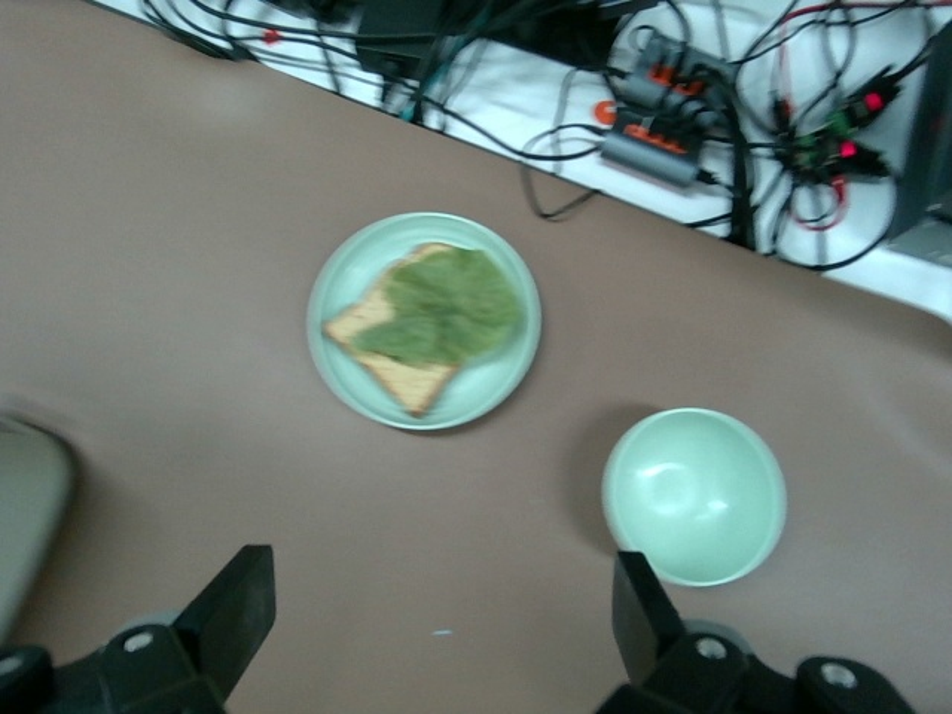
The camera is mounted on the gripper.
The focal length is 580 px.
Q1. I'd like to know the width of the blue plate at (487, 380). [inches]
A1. Close to 8.2 inches.

